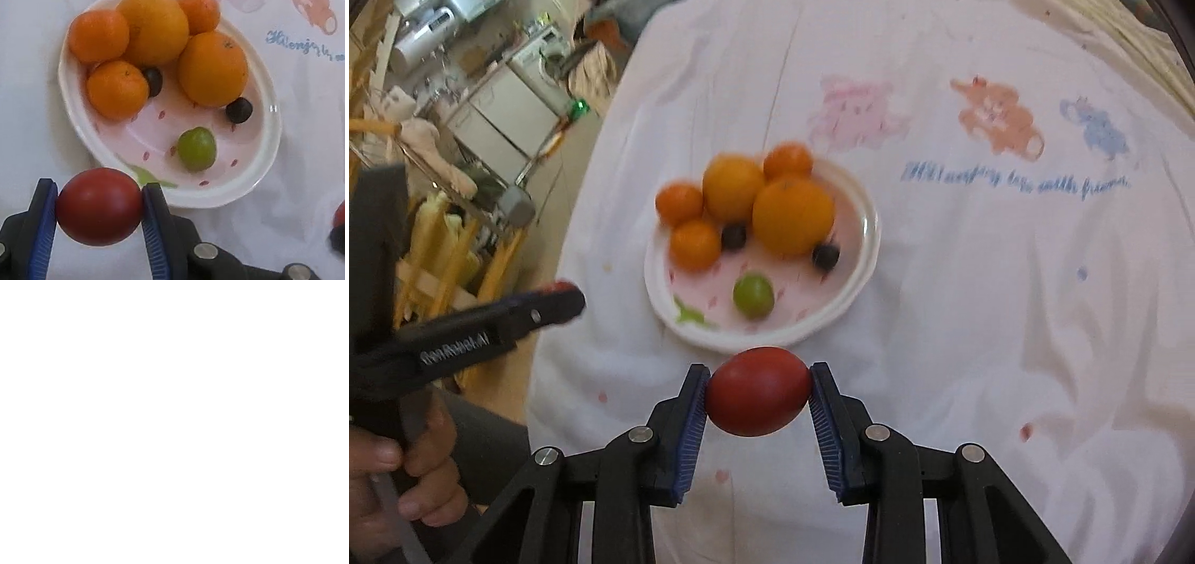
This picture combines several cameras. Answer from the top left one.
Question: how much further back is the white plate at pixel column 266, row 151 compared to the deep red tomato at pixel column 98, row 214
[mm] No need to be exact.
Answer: 168 millimeters

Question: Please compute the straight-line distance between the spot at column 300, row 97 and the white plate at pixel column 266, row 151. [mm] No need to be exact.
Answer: 98 millimeters

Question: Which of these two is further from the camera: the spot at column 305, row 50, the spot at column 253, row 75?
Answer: the spot at column 305, row 50

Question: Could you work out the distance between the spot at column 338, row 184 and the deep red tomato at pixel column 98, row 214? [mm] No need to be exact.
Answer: 303 millimeters

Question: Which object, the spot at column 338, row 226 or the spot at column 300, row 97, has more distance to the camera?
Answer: the spot at column 300, row 97

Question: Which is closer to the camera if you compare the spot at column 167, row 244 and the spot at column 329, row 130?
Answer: the spot at column 167, row 244

